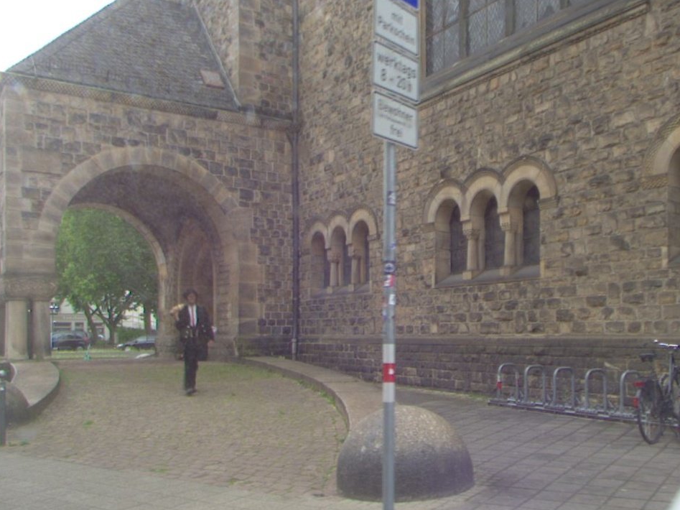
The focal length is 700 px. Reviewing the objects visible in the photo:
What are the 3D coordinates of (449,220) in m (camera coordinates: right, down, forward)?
(2.29, -0.67, 14.59)

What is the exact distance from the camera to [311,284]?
61.9 feet

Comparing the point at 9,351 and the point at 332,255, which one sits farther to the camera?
the point at 332,255

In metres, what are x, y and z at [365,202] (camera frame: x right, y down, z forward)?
(0.62, -1.15, 16.72)

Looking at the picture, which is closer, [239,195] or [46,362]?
[46,362]

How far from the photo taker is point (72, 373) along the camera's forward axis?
600 inches

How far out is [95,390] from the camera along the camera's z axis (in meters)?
13.1

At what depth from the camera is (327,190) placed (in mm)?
18281

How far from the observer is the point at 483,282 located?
42.8 ft

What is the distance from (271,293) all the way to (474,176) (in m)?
7.53

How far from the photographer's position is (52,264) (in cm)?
1642

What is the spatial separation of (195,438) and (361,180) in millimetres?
9153

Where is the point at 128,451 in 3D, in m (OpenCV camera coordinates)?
(-2.54, 2.27, 8.45)

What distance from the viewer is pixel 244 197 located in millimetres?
18916

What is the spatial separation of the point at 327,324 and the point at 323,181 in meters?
3.57

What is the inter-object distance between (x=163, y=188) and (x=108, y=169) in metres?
3.28

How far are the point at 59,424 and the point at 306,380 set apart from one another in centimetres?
503

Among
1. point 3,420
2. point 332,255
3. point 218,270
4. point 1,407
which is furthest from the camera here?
point 218,270

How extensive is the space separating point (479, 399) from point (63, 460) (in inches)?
281

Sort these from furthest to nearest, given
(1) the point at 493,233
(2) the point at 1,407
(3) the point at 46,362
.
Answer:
(3) the point at 46,362 > (1) the point at 493,233 > (2) the point at 1,407

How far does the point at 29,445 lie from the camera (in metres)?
9.03

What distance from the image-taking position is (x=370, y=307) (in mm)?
16297

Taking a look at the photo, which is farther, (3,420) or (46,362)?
(46,362)
